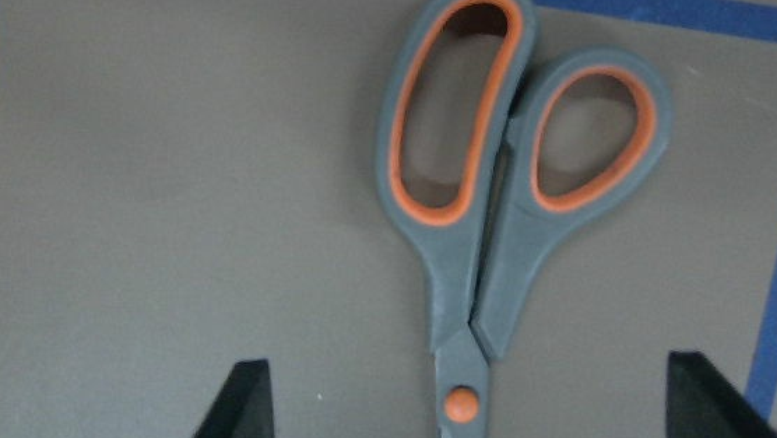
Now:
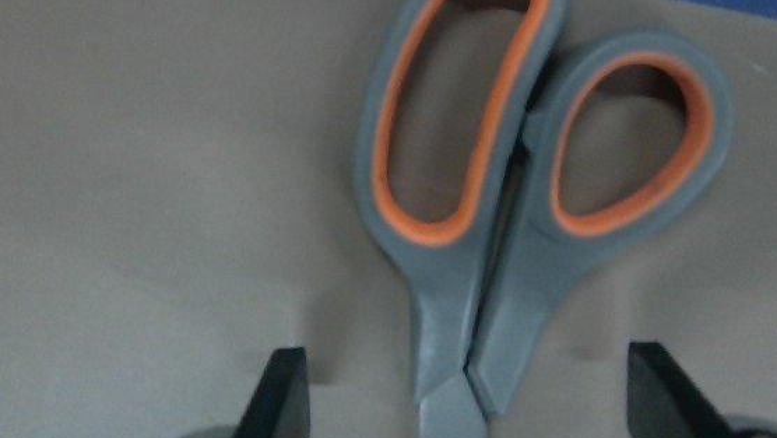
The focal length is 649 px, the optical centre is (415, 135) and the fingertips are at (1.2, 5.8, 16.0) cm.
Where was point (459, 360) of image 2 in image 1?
[464, 315]
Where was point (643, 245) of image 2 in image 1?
[607, 216]
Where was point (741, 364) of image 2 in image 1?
[691, 308]
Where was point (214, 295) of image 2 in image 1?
[264, 275]
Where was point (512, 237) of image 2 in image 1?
[502, 216]
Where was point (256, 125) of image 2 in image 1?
[292, 137]
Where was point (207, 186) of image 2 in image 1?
[255, 188]
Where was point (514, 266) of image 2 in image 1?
[505, 239]
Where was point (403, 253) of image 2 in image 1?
[416, 234]
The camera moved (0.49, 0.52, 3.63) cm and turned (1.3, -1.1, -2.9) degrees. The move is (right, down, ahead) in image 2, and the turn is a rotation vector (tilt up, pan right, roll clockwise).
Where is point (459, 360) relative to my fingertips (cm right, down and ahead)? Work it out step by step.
In image 1: (464, 315)
Lens distortion: small
With the camera's turn undone = (464, 315) rotated by (-1.3, 1.1, 2.9) degrees = (467, 334)
Parallax in y = 334 - 360 = -26 px
Pixels from centre = 334 - 135 = 199 px
Depth = (focal length * move down - pixels from centre * move ahead) / parallax = (649 * 0.52 - 199 * 3.63) / (-26) = (337.48 - 722.37) / (-26) = -384.89 / (-26) = 14.8 cm
Right of the camera = (x - centre x) * depth / focal length = (459 - 415) * 14.8 / 649 = 1.0 cm
Down from the camera = (y - centre y) * depth / focal length = (360 - 135) * 14.8 / 649 = 5.1 cm
From the fingertips = (right, down, depth) - fingertips = (1.0, 5.1, 14.8) - (1.2, 5.8, 16.0) = (-0.2, -0.7, -1.2) cm
Would closing now pinch that exact spot? yes
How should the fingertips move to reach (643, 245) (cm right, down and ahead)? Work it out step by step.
In image 1: (607, 216)
Lens distortion: small
With the camera's turn undone = (607, 216) rotated by (-1.3, 1.1, 2.9) degrees = (617, 242)
Parallax in x = 617 - 643 = -26 px
Pixels from centre = 617 - 415 = 202 px
Depth = (focal length * move right - pixels from centre * move ahead) / parallax = (649 * 0.49 - 202 * 3.63) / (-26) = (318.01 - 733.26) / (-26) = -415.25 / (-26) = 16.0 cm
Right of the camera = (x - centre x) * depth / focal length = (643 - 415) * 16.0 / 649 = 5.6 cm
Down from the camera = (y - centre y) * depth / focal length = (245 - 135) * 16.0 / 649 = 2.7 cm
From the fingertips = (right, down, depth) - fingertips = (5.6, 2.7, 16.0) - (1.2, 5.8, 16.0) = (4.4, -3.1, 0.0) cm
Would closing now pinch that exact spot? no
